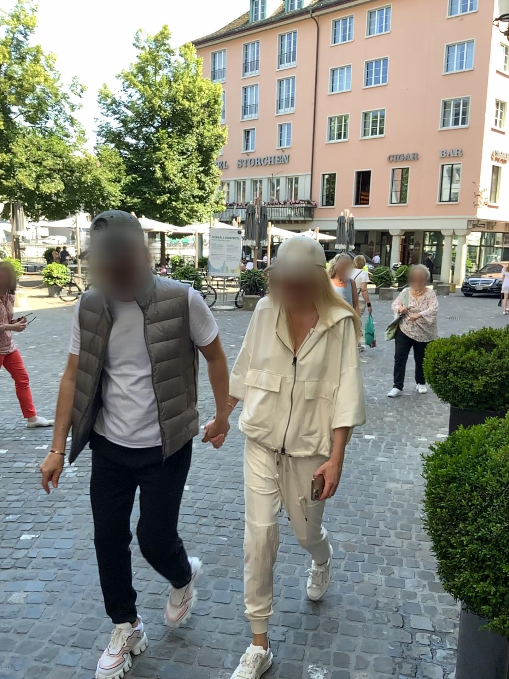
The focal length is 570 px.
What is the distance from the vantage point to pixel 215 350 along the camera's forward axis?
2137 millimetres

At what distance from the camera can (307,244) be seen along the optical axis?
202cm

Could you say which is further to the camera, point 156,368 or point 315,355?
point 315,355

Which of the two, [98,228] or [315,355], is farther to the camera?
[315,355]

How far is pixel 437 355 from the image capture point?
4.05 meters

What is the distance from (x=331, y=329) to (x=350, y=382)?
8.2 inches

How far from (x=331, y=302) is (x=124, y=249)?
31.2 inches

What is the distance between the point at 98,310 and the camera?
6.69ft

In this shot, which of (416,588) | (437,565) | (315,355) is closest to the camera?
(437,565)

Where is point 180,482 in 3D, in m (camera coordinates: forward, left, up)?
(2.14, 0.28, -0.55)

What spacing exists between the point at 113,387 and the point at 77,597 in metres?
1.24

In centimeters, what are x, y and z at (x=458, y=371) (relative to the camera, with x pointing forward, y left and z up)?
(386, -138, -23)

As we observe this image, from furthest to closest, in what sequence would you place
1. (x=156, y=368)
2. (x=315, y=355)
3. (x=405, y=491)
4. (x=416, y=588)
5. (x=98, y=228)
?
(x=405, y=491), (x=416, y=588), (x=315, y=355), (x=156, y=368), (x=98, y=228)

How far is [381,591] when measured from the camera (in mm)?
2730

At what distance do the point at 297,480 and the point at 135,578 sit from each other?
1.13 m

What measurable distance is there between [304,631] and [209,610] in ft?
1.43

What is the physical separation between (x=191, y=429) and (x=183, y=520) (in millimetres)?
1513

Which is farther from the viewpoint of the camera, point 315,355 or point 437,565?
point 315,355

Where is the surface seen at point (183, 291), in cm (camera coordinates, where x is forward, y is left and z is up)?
(201, 26, 16)

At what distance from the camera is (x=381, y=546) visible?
3.17m

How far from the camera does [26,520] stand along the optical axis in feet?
11.3

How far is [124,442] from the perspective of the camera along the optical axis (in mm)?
2121

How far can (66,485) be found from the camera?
3979mm
